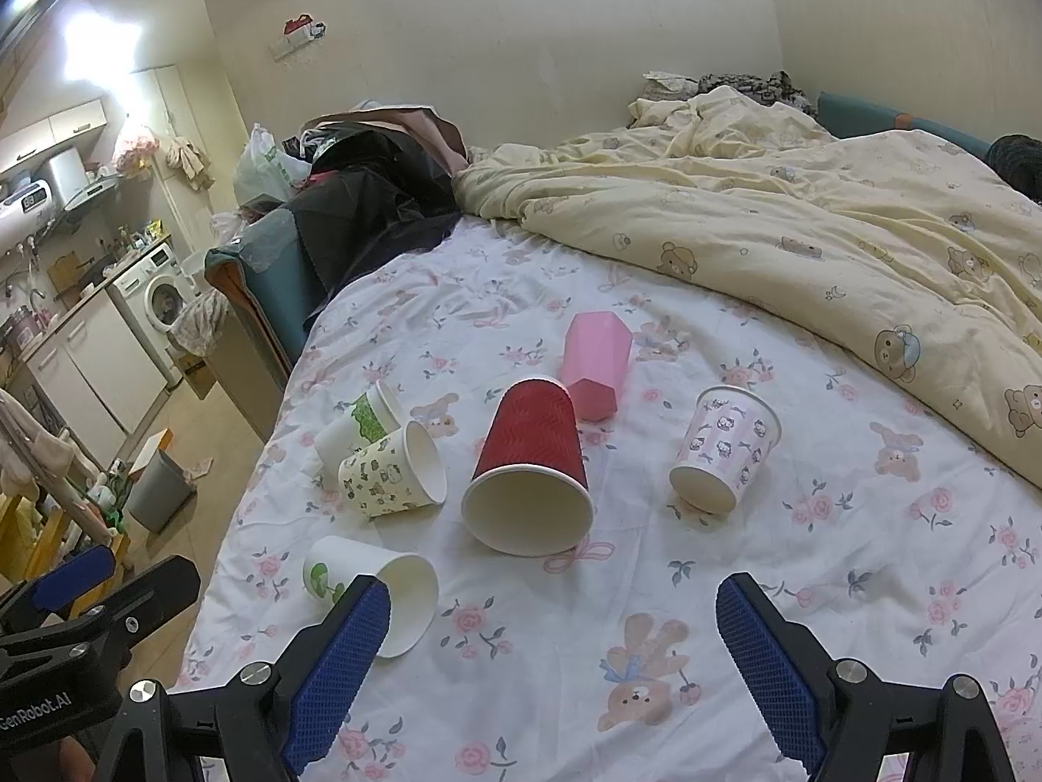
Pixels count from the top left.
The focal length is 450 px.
### In the picture, is the pink cup located at (597, 350) further left or further right than the small-print cup located at (396, 473)?
right

### Is the width of the pink cup located at (597, 350) under 1 in? Reply YES or NO.
NO

### In this photo, with respect to the pink-patterned cup located at (736, 429), does the small-print cup located at (396, 473) appear left or right?
left

### which way does the pink cup located at (597, 350) move in the image to get to the small-print cup located at (396, 473), up or down?
down

